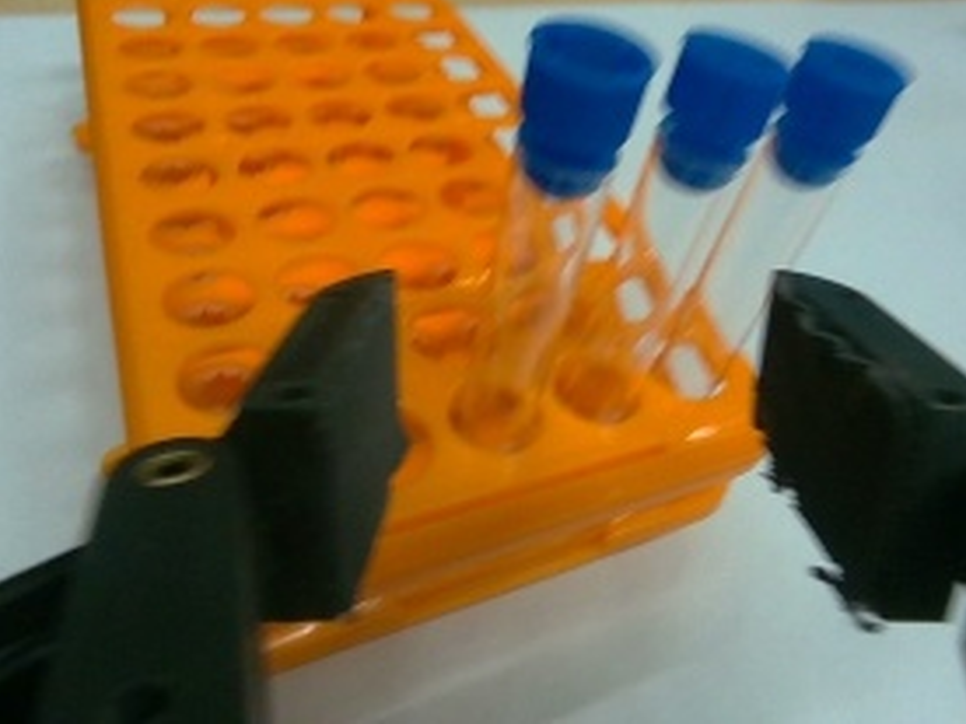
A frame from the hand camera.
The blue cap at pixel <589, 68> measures 14 mm across.
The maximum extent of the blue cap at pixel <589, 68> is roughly 22 mm.
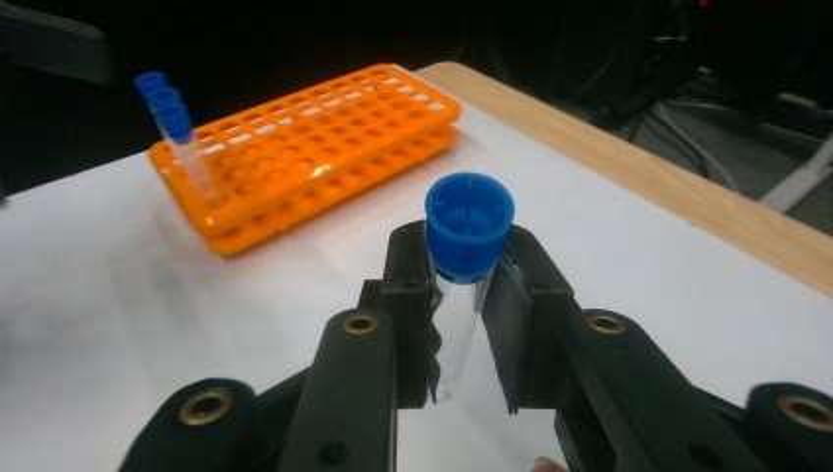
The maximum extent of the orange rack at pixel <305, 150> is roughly 239 mm.
